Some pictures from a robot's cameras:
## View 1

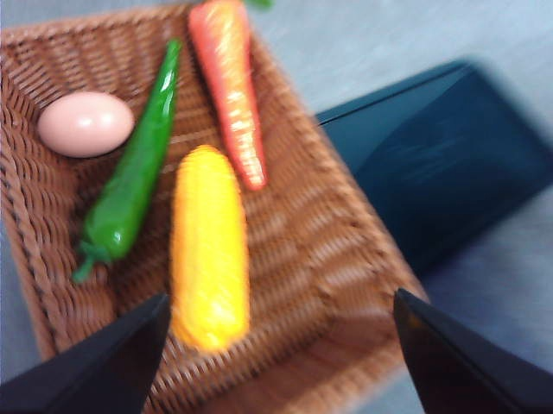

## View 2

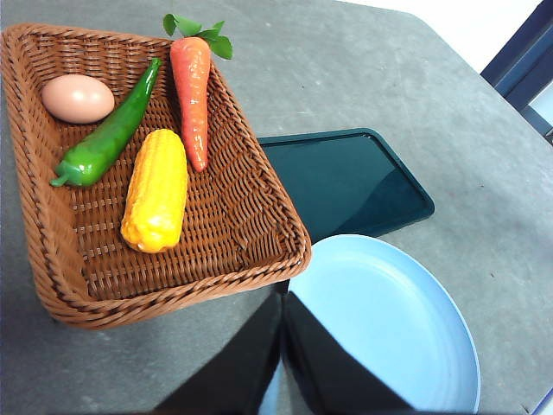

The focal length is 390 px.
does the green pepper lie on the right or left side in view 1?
left
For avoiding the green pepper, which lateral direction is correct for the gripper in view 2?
right
